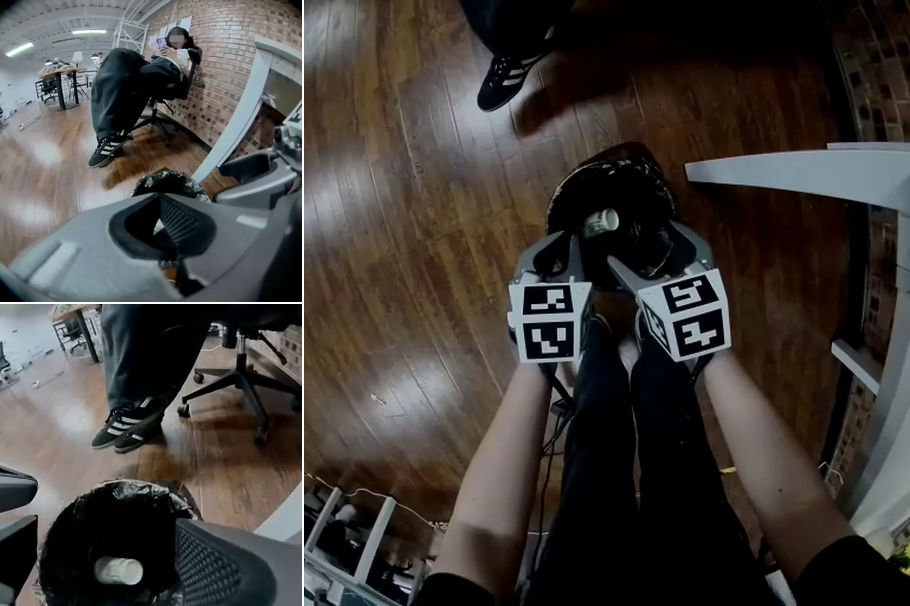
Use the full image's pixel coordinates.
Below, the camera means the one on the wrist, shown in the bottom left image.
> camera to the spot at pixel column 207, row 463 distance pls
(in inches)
The depth is 24.0 in.
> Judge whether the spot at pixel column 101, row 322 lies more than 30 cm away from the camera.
yes
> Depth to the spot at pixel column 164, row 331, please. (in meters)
Depth: 0.404 m.
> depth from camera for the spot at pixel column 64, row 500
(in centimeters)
Maybe 56.2 cm.
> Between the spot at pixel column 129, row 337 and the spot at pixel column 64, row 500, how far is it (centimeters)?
Roughly 59.8 cm in a straight line.
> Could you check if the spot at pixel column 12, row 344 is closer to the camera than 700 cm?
yes
